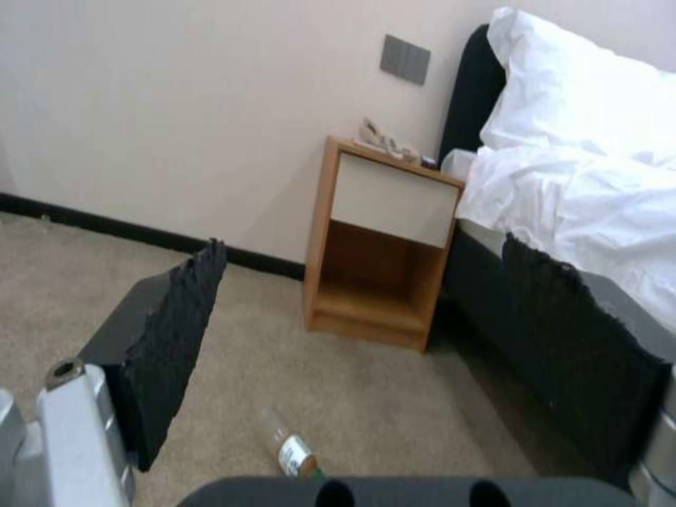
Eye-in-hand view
Which of point column 28, row 309 or point column 554, row 101 is the shorter distance from the camera? Tell me briefly.
Answer: Point column 28, row 309 sits closer.
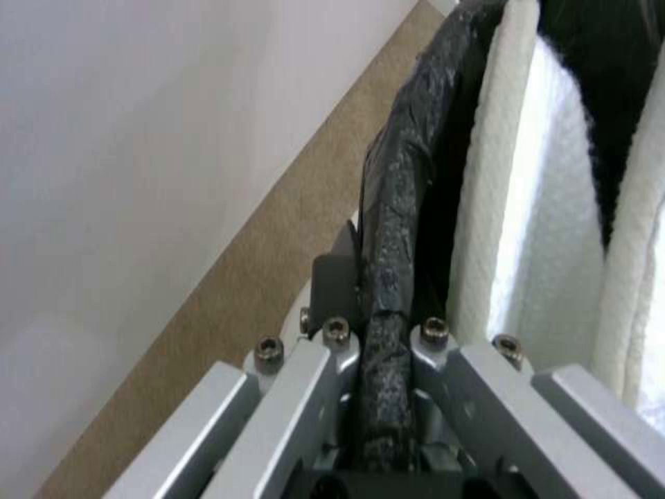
Which of point column 366, row 111 or point column 107, row 443 is the shorter distance from the camera? Tell me briefly.
Answer: Point column 107, row 443 sits closer.
